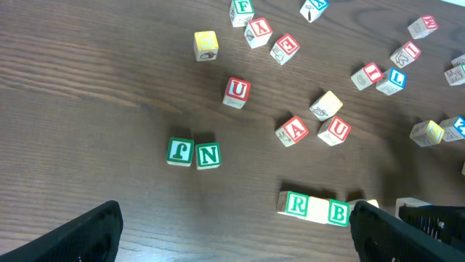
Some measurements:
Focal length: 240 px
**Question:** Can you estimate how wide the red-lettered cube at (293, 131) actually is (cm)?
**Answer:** 4.1 centimetres.

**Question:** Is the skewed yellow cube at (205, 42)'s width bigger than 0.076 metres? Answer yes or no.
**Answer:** No.

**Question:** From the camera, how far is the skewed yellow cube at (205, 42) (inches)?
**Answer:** 13.3 inches.

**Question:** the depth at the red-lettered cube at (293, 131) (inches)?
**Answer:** 13.0 inches.

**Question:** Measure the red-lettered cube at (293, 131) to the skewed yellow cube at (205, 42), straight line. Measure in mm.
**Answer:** 177 millimetres.

